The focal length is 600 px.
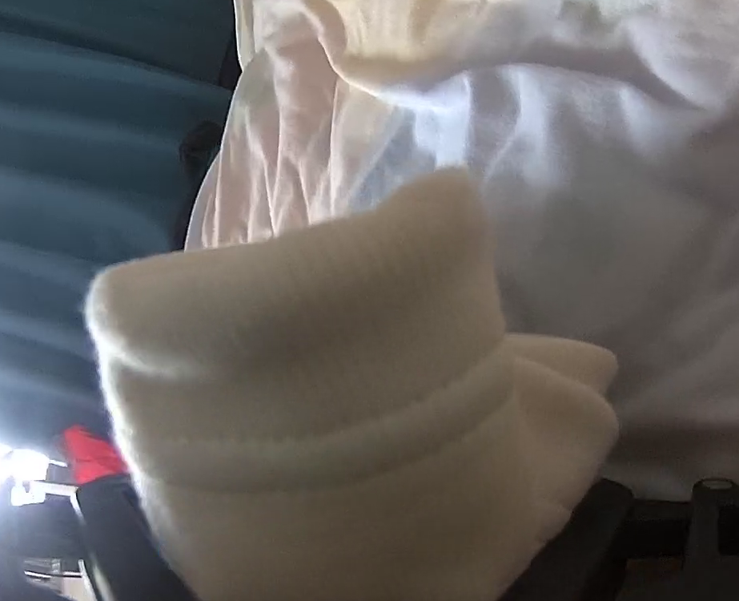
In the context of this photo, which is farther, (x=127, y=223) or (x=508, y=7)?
(x=127, y=223)

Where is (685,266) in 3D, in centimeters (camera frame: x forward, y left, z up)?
(11.6, -6.8, 0.8)

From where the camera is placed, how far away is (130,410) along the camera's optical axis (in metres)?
0.066

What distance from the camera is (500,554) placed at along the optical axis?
0.229 ft

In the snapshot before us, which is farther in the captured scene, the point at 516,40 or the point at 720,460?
the point at 516,40

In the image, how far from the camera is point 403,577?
6.6 centimetres

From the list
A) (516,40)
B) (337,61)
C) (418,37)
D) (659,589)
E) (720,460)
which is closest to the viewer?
(659,589)

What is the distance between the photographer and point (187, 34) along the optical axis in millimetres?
1503

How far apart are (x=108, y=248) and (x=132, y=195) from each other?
0.530 feet

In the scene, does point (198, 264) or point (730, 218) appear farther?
point (730, 218)

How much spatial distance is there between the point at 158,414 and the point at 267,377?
0.014m

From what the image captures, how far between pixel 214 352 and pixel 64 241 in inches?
66.18

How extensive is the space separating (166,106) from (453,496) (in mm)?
1646

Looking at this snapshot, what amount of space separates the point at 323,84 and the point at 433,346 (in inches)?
13.77

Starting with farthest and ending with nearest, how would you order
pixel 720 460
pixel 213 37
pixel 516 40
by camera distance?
pixel 213 37, pixel 516 40, pixel 720 460

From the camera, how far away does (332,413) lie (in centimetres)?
6.5

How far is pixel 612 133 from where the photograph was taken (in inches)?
5.56

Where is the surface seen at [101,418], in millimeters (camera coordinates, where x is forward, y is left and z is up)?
(1588, 779, -342)

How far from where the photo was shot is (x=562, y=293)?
152 mm

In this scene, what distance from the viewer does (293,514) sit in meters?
0.065

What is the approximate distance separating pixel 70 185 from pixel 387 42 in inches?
57.43

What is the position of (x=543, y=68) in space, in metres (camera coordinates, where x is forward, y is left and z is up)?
(0.171, -0.055, 0.073)

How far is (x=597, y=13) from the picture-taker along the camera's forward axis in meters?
0.152
